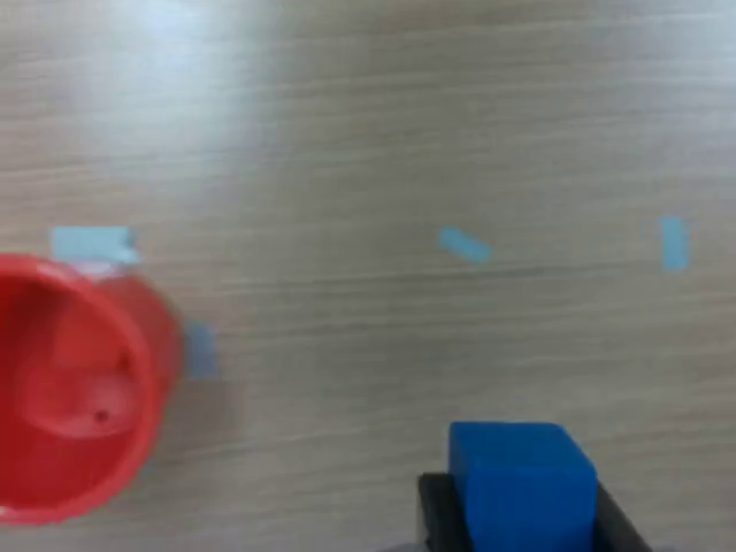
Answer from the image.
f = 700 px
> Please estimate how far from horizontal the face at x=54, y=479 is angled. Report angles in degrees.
around 90 degrees
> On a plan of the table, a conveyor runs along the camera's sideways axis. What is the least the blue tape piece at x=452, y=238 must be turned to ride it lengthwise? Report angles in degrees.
around 29 degrees
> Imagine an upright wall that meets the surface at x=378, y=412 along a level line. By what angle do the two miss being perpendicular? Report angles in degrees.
around 0 degrees
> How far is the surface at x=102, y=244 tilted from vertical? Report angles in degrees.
around 90 degrees
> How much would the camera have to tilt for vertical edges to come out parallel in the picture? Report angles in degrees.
around 81 degrees
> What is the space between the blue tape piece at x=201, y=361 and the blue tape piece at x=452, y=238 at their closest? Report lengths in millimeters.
around 108 millimeters
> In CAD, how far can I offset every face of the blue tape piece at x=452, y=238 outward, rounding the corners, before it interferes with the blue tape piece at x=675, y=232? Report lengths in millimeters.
around 75 millimeters
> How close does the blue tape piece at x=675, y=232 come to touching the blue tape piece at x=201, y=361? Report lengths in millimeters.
around 203 millimeters
